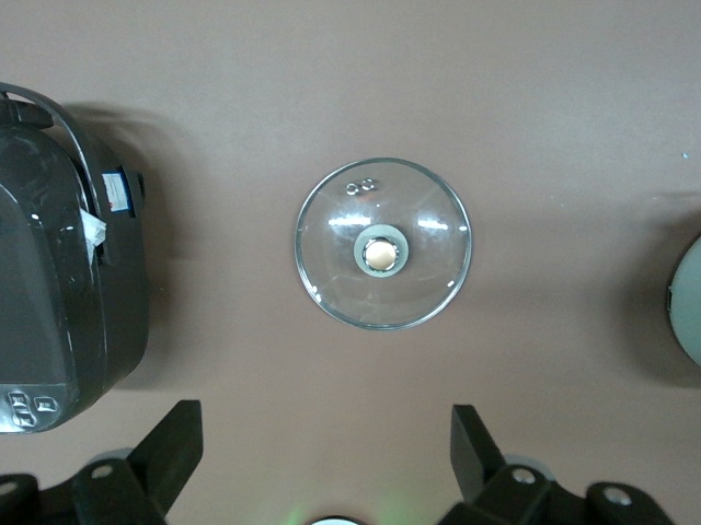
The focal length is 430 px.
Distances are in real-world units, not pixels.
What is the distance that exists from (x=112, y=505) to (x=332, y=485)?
659 millimetres

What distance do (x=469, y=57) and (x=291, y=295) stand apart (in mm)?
392

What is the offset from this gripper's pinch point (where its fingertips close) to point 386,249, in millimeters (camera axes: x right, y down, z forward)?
(50, -84, 359)

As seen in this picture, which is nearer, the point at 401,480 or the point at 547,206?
the point at 547,206

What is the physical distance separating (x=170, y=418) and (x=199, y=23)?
0.55 metres

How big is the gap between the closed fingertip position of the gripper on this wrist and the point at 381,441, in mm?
532

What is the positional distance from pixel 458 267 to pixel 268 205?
275mm

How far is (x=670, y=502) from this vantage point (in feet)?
2.12

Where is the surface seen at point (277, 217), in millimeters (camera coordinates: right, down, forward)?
(-105, -69, 586)

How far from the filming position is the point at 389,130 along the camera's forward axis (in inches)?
21.75

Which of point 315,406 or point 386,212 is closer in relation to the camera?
point 386,212

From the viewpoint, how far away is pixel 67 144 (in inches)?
17.67

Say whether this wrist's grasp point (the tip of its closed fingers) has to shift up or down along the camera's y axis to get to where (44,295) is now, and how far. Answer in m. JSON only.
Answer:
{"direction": "up", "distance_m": 0.033}

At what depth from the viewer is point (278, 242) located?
0.59 metres

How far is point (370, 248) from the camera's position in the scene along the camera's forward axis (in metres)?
0.53

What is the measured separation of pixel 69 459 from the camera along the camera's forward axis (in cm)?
69.3

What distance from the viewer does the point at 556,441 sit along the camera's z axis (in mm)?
636

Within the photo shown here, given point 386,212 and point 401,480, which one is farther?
point 401,480

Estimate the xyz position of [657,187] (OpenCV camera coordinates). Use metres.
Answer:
(0.397, -0.104, 0.549)

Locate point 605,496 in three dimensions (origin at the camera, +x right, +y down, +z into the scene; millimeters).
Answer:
(58, 52, 96)

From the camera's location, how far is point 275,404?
2.129ft

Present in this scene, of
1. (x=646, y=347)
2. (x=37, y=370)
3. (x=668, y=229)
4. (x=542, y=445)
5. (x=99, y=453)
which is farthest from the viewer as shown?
(x=99, y=453)

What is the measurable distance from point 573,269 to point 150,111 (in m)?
0.61

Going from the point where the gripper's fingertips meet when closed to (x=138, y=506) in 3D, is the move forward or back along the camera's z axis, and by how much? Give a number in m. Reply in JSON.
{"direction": "back", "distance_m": 0.079}

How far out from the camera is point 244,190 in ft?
1.90

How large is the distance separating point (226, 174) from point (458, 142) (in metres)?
0.31

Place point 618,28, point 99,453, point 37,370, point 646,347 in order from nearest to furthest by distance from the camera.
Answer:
1. point 37,370
2. point 618,28
3. point 646,347
4. point 99,453
